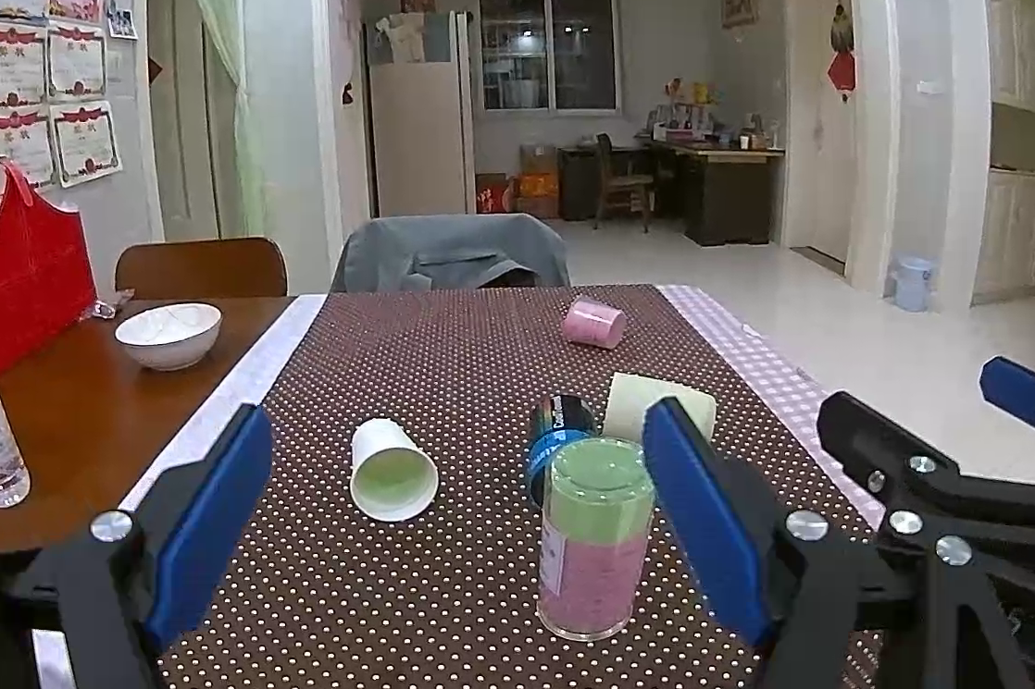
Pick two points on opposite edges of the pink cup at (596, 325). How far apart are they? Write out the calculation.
Real size ~ 8.3 cm
Opposite edges: (564, 317), (622, 332)
Size in the image = sqrt((622 - 564)**2 + (332 - 317)**2) = 60 px
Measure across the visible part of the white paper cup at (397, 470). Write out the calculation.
Real size ~ 7.3 cm
Opposite edges: (351, 469), (438, 472)
Size in the image = sqrt((438 - 351)**2 + (472 - 469)**2) = 87 px
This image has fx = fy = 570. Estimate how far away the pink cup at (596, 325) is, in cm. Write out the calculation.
Distance from the camera = focal length * real size / size in the image = 570 * 8.3 / 60 = 78.8 cm
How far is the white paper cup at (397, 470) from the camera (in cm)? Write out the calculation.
Distance from the camera = focal length * real size / size in the image = 570 * 7.3 / 87 = 47.8 cm
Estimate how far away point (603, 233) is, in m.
4.483
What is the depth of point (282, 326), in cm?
88.4
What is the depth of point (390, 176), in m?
4.136
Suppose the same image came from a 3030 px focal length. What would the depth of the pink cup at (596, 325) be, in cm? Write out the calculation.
Distance from the camera = focal length * real size / size in the image = 3030 * 8.3 / 60 = 419.2 cm
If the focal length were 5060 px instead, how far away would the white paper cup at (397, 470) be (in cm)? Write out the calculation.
Distance from the camera = focal length * real size / size in the image = 5060 * 7.3 / 87 = 424.6 cm
